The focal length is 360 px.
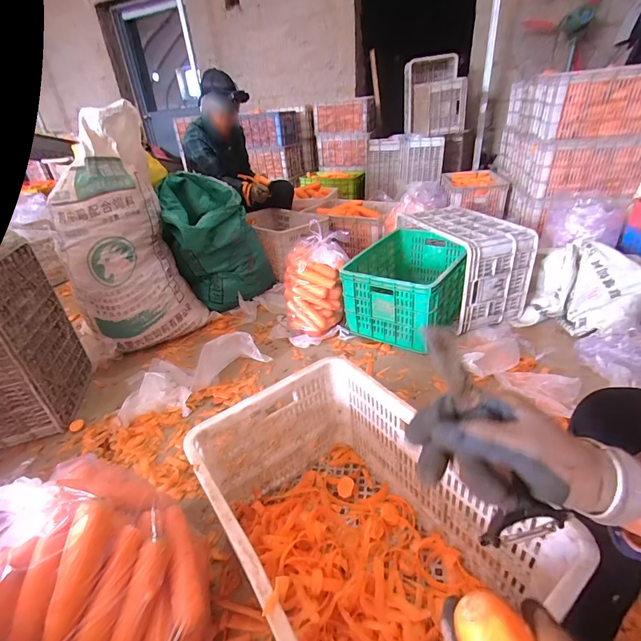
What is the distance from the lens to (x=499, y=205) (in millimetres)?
2263

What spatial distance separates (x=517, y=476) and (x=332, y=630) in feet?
1.633

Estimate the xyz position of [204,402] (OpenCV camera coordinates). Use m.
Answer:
(-0.351, 0.248, 1.081)

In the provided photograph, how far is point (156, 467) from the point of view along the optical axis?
0.897m

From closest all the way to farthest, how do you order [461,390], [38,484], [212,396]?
[461,390]
[38,484]
[212,396]

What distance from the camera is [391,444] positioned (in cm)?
70.5

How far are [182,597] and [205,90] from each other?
1978 millimetres

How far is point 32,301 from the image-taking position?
39.14 inches

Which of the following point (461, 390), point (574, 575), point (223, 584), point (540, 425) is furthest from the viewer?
point (223, 584)

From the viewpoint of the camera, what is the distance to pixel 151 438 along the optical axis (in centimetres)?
98.2

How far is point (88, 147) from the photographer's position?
112.4 centimetres

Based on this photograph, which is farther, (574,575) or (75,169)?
(75,169)

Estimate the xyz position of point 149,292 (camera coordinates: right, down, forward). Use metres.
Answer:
(-0.605, -0.098, 1.261)

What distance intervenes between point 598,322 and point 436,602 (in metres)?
0.938

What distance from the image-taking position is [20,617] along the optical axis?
1.545ft

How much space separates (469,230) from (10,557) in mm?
1386

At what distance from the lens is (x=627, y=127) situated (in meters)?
1.579

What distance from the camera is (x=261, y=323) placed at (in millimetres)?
1457

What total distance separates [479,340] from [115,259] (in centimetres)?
125.3

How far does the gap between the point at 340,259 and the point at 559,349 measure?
2.559 feet

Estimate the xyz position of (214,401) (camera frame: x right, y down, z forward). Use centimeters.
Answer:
(-32.2, 24.6, 108.2)

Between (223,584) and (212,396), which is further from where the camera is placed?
(212,396)

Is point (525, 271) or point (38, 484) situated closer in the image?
point (38, 484)
